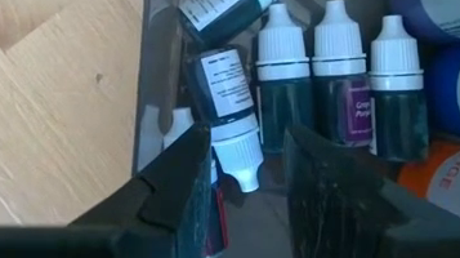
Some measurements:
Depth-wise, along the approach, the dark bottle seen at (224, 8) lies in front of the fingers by 0.04 m.
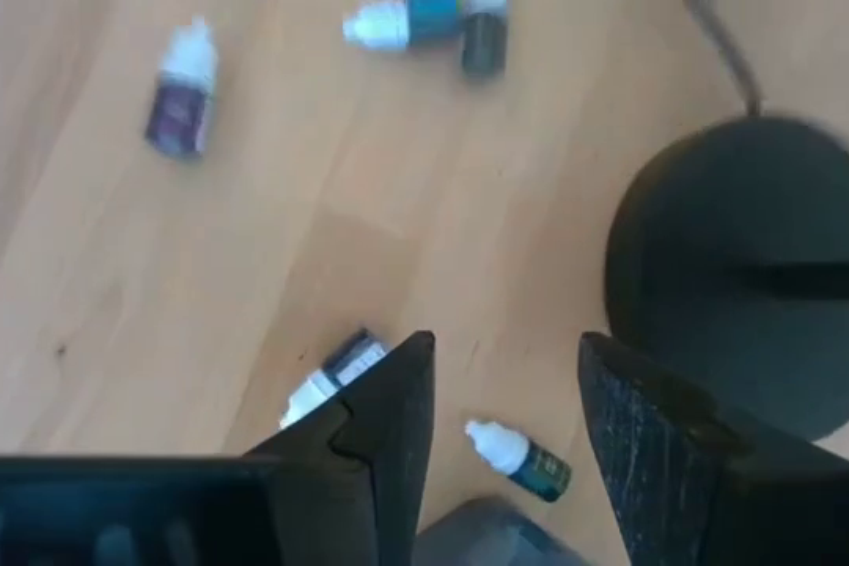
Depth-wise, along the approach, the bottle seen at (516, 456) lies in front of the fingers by 0.08 m.
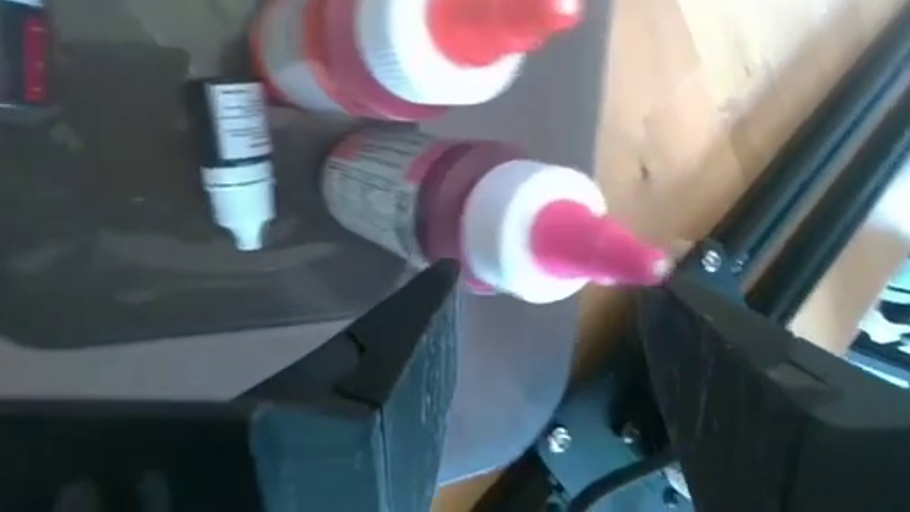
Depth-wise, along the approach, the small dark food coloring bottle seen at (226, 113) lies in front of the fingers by 0.05 m.
